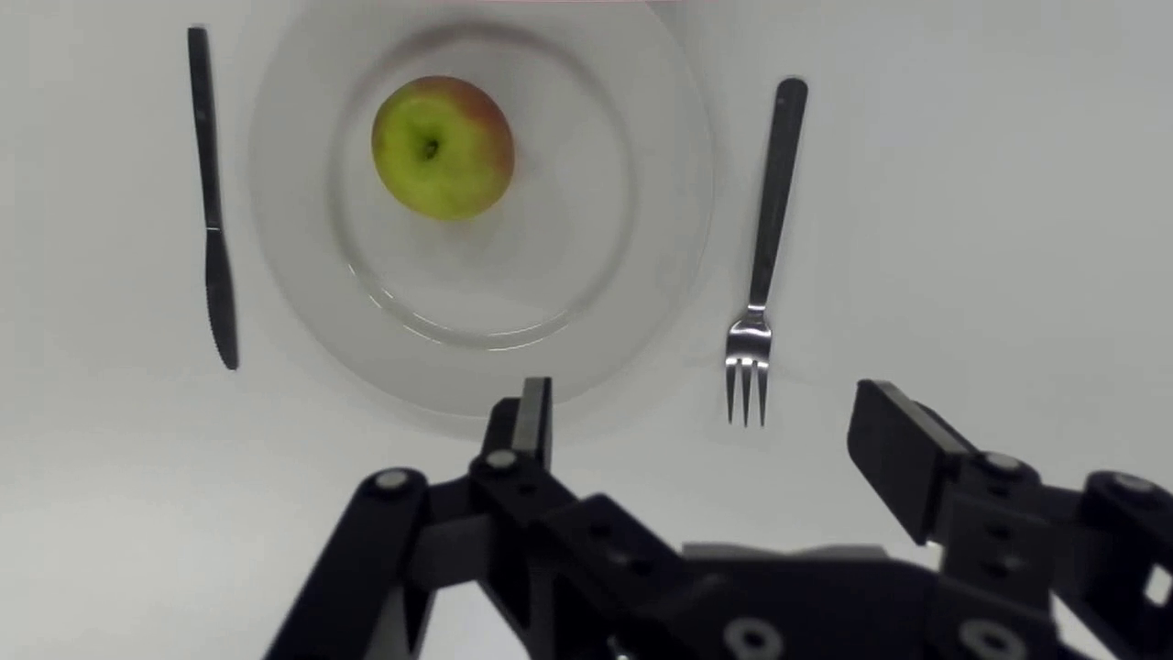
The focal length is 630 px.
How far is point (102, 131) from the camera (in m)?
0.381
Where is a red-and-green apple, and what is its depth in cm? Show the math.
Pixel: (444, 146)
Opposite edges: (371, 148), (515, 148)
Size in pixels = 515 - 371 = 144 px
Physical size: about 6.9 cm
Depth = focal length * physical size / size in pixels = 630 * 6.9 / 144 = 30.2 cm
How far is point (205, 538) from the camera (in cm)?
43.4
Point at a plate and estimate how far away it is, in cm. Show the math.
Pixel: (549, 228)
Opposite edges: (253, 208), (711, 208)
Size in pixels = 711 - 253 = 458 px
Physical size: about 25.5 cm
Depth = focal length * physical size / size in pixels = 630 * 25.5 / 458 = 35.1 cm
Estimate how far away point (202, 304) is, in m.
0.398
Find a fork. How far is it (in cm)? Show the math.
Pixel: (768, 235)
Opposite edges: (741, 414), (784, 80)
Size in pixels = sqrt((784 - 741)^2 + (414 - 80)^2) = 337 px
Physical size: about 18.8 cm
Depth = focal length * physical size / size in pixels = 630 * 18.8 / 337 = 35.1 cm
